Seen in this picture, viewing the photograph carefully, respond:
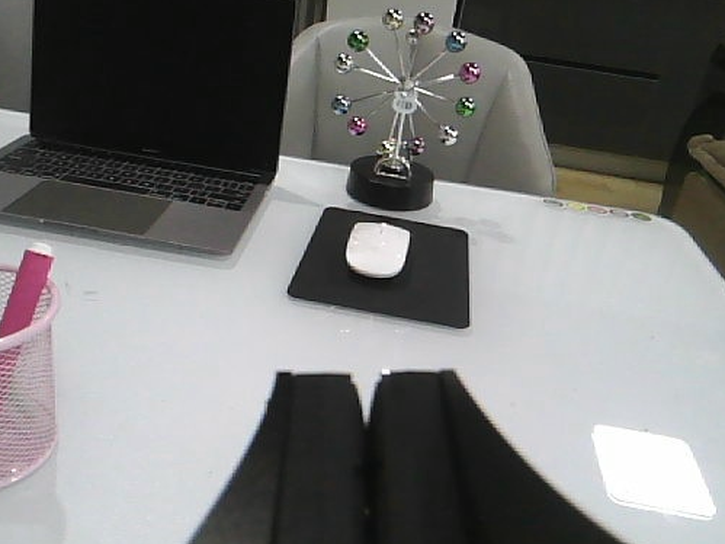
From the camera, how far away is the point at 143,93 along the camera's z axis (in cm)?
82.0

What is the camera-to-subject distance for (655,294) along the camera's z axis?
2.382ft

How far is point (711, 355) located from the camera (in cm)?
63.8

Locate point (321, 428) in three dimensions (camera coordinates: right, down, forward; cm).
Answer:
(-0.6, 2.2, 10.2)

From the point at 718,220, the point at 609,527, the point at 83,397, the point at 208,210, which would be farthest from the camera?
the point at 718,220

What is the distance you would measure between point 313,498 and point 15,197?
69.9 cm

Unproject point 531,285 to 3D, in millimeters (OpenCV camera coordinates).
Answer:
(165, 13, 706)

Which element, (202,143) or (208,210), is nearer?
(208,210)

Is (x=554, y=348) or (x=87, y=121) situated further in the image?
(x=87, y=121)

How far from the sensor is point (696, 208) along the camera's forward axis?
160.7 cm

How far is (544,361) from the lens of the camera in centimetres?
59.3

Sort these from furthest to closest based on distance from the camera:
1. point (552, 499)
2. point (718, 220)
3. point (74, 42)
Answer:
point (718, 220)
point (74, 42)
point (552, 499)

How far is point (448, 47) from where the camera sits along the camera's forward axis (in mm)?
789

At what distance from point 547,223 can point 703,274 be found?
174 mm

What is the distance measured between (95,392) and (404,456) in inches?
17.06

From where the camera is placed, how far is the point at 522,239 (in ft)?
2.626

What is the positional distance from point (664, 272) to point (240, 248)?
44.9cm

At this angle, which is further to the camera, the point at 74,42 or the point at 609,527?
the point at 74,42

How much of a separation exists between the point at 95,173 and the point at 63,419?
38.1 centimetres

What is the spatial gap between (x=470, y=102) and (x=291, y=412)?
0.752 m

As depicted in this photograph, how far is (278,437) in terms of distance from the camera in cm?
9.9

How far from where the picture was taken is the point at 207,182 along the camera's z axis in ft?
2.593

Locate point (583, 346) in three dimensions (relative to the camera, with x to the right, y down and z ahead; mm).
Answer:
(189, 64, 622)
